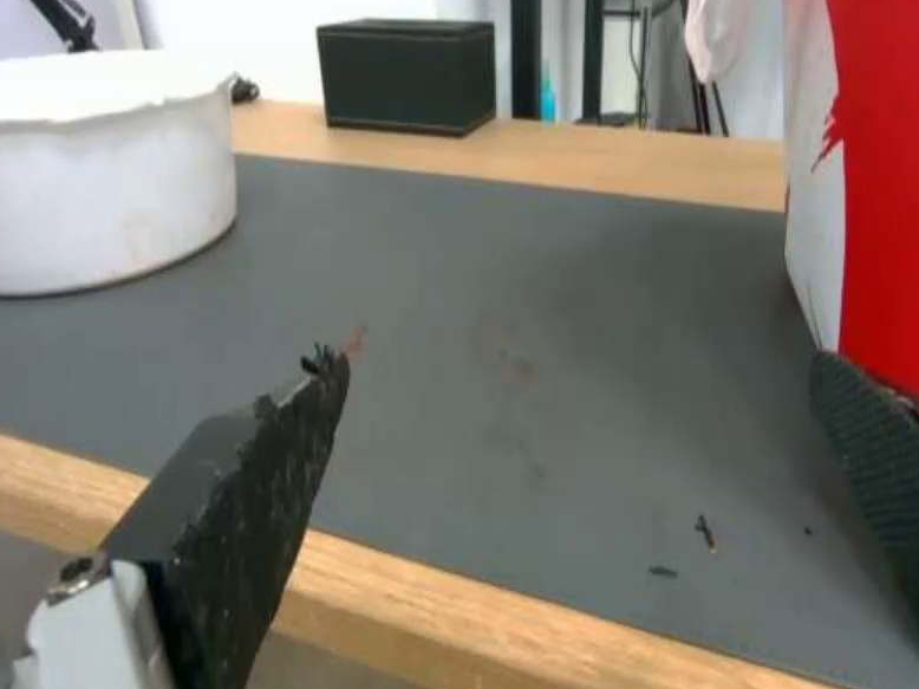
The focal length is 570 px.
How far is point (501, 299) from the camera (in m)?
0.392
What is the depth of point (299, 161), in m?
0.635
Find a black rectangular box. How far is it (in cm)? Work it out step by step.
Position in the image: (395, 73)
Opposite edges: (323, 78), (494, 78)
Span in pixels = 494 - 323 = 171 px
Actual span: about 22.4 cm
Depth = focal length * actual span / span in pixels = 570 * 22.4 / 171 = 74.7 cm
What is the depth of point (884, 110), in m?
0.184
